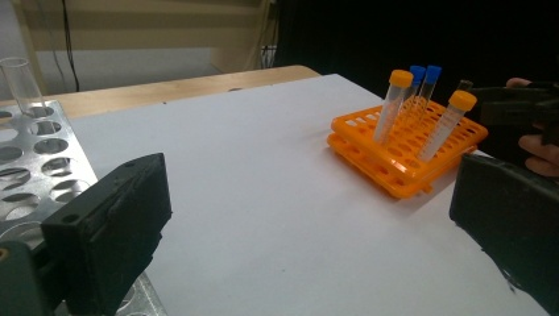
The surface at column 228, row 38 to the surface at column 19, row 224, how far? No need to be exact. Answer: 177 cm.
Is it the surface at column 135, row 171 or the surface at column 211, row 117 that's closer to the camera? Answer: The surface at column 135, row 171.
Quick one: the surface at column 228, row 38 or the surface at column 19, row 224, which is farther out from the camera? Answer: The surface at column 228, row 38.
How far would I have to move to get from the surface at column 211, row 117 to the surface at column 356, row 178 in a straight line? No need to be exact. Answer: 21 cm.
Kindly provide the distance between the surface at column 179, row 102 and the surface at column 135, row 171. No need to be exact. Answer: 36 cm.
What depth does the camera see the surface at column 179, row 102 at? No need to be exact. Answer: 41 cm.
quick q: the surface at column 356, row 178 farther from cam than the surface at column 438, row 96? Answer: Nope.
